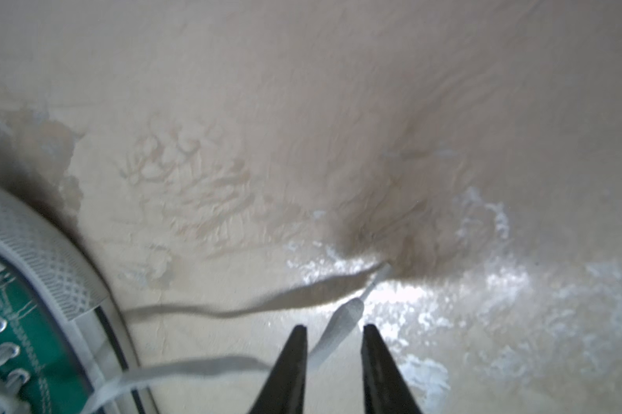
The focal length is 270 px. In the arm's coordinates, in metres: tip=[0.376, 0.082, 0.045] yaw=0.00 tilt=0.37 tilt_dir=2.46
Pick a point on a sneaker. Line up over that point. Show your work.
Sneaker: pixel (45, 334)
Going straight down, the gripper lands at: (349, 298)
Error right in the image ≈ -0.159 m
Error up in the image ≈ -0.029 m
Image right, in the arm's axes = (cos(yaw), sin(yaw)) = (cos(0.00), sin(0.00)) = (1.000, 0.000)
Image up, in the arm's axes = (-sin(yaw), cos(yaw)) = (0.000, 1.000)
Move = error right * image right + error up * image up = -0.159 * (1.000, 0.000) + (-0.029) * (0.000, 1.000) = (-0.159, -0.029) m
Goal = tip + move = (0.376, 0.082) + (-0.159, -0.029) = (0.217, 0.053) m
Length of the move = sqrt((-0.159)^2 + (-0.029)^2) = 0.162 m
Lined up already (within 0.02 m)? 0.162 >= 0.02, so no
